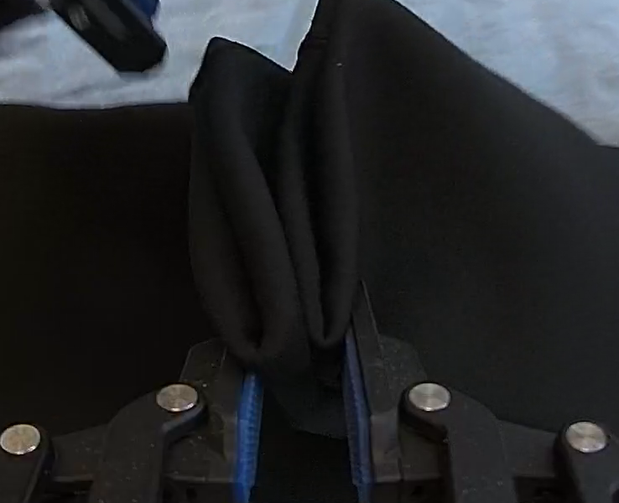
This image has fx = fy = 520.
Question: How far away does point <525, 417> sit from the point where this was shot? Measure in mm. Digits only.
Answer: 154

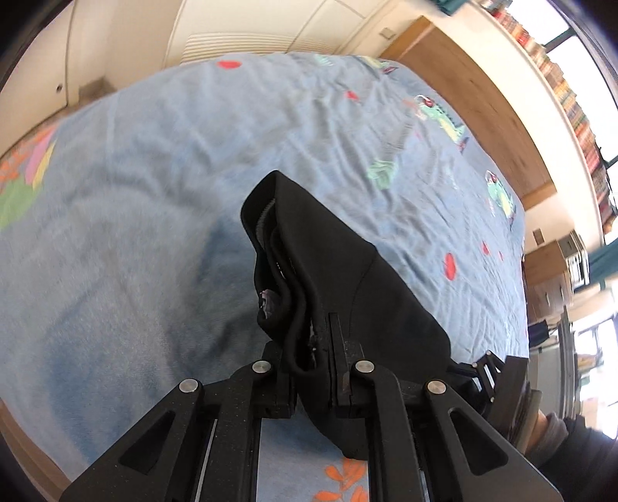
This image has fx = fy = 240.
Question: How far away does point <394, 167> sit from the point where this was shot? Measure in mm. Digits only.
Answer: 426

